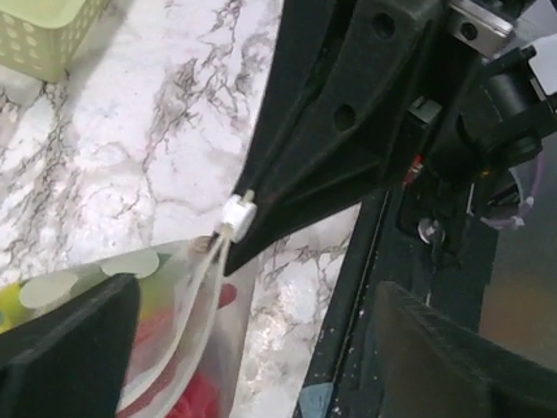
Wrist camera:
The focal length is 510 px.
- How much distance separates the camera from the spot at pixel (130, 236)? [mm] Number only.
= 411
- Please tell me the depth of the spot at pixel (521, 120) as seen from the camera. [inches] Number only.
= 16.5
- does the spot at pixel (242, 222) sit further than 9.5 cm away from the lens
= Yes
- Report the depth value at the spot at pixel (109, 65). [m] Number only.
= 0.467
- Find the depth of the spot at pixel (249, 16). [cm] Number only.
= 54.7
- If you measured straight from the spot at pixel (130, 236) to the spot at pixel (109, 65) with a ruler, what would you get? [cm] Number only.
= 16.6
